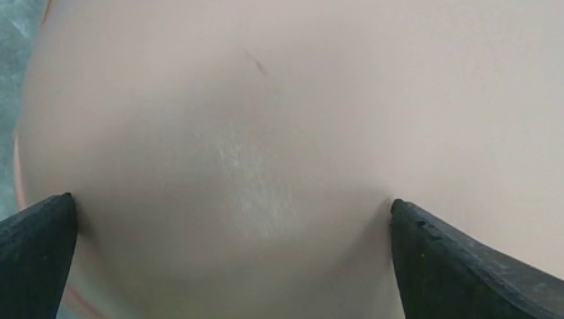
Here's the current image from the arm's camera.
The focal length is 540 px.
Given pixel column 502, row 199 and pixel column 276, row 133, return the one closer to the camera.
pixel column 276, row 133

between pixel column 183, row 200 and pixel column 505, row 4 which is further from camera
pixel column 505, row 4

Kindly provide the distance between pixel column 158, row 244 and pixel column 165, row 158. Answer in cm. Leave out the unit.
2.3

